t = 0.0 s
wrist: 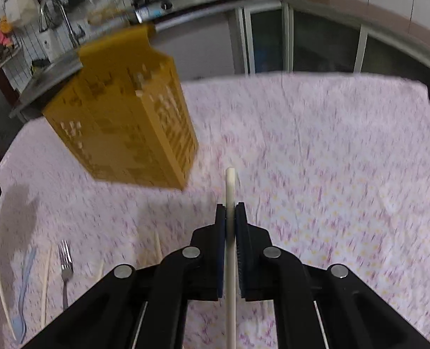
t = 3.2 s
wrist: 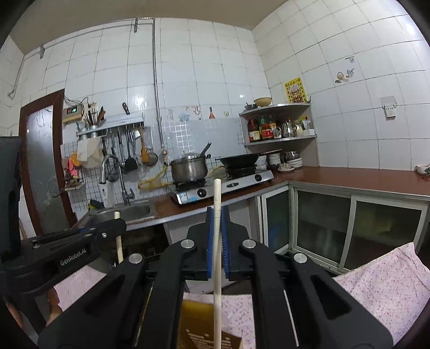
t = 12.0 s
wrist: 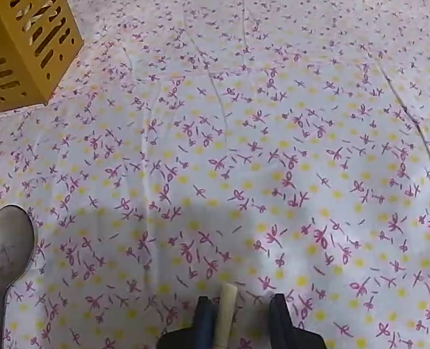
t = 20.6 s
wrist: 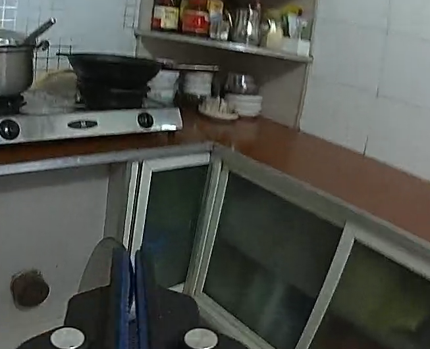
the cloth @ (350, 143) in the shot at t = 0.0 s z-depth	24 centimetres
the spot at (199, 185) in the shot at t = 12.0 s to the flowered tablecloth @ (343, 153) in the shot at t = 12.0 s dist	7 centimetres
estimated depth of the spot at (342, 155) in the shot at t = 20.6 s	148 centimetres
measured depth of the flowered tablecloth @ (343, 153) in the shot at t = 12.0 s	15 centimetres
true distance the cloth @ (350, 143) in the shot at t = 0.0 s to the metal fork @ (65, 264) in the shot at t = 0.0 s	40 centimetres
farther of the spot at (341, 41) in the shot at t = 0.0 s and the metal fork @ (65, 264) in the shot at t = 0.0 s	The spot at (341, 41) in the shot at t = 0.0 s
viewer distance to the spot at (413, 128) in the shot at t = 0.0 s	23 centimetres
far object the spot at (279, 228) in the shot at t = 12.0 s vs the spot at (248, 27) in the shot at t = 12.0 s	The spot at (248, 27) in the shot at t = 12.0 s
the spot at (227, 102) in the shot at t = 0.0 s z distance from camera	33 centimetres
